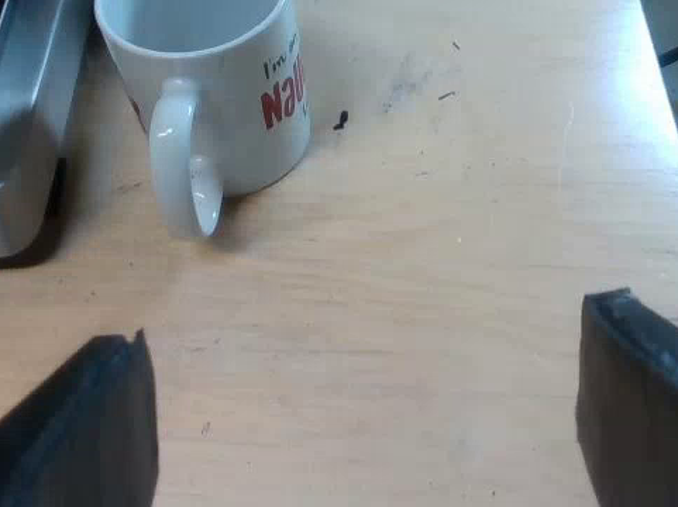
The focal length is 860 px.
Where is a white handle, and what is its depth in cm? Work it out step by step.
Position in the image: (186, 179)
Endpoints: (163, 86), (200, 235)
Apparent size = √((200 − 163)² + (235 − 86)²) = 154 px
Physical size ≈ 6.4 cm
Depth = focal length × physical size / apparent size = 860 × 6.4 / 154 = 35.7 cm
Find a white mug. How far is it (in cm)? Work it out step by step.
Position in the image: (195, 6)
Endpoints: (133, 102), (299, 46)
Apparent size = √((299 − 133)² + (102 − 46)²) = 175 px
Physical size ≈ 7.5 cm
Depth = focal length × physical size / apparent size = 860 × 7.5 / 175 = 36.9 cm
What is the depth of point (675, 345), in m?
0.096
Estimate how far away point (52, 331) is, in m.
0.375
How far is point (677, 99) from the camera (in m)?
1.416
